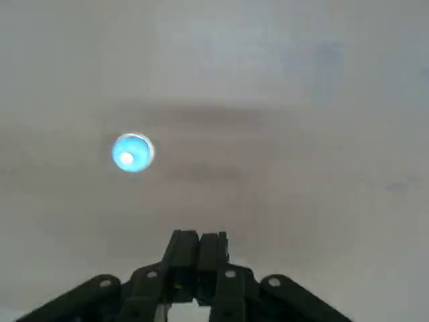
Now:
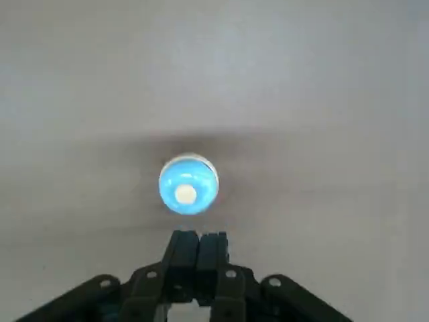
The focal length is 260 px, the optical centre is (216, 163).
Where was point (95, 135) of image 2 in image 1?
[74, 111]
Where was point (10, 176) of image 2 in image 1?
[16, 130]
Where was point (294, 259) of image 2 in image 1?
[201, 211]
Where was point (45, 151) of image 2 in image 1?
[41, 118]
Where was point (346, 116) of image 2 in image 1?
[240, 121]
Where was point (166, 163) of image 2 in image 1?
[120, 136]
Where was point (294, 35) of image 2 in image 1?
[208, 64]
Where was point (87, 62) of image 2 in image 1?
[72, 63]
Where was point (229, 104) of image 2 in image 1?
[163, 103]
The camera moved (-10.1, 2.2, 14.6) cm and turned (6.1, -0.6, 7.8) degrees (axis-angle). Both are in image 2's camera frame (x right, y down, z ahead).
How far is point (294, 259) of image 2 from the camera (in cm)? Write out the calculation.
In image 1: (201, 211)
Lens distortion: small
Without the rotation = (201, 211) rotated by (-6.1, 0.6, -7.8) degrees = (212, 242)
Disparity in x = 212 − 294 = -82 px
Pixels from centre = 212 − 216 = -4 px
Depth = (focal length × move right − pixels from centre × move ahead) ÷ disparity = (260 × (-10.1) − (-4) × 14.6) ÷ (-82) = (-2626 − (-58.4)) ÷ (-82) = -2567.6 ÷ (-82) = 31.3 cm
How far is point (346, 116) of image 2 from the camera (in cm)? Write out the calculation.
In image 1: (240, 121)
Lens distortion: small
Without the rotation = (240, 121) rotated by (-6.1, 0.6, -7.8) degrees = (238, 146)
Disparity in x = 238 − 346 = -108 px
Pixels from centre = 238 − 216 = 22 px
Depth = (focal length × move right − pixels from centre × move ahead) ÷ disparity = (260 × (-10.1) − 22 × 14.6) ÷ (-108) = (-2626 − 321.2) ÷ (-108) = -2947.2 ÷ (-108) = 27.3 cm
